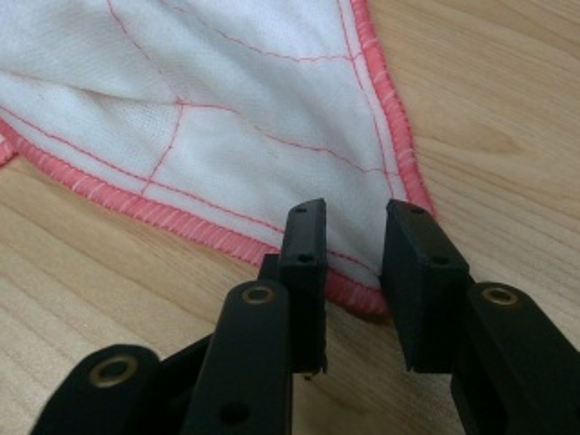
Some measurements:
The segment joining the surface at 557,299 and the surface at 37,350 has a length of fourteen centimetres.
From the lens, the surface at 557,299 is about eleven centimetres away.
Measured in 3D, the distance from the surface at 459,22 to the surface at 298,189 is ten centimetres.
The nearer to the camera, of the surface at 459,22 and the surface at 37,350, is the surface at 37,350.
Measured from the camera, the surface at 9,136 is fourteen centimetres away.
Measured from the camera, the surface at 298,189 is eleven centimetres away.
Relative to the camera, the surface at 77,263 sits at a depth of twelve centimetres.
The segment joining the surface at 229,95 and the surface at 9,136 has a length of eight centimetres.
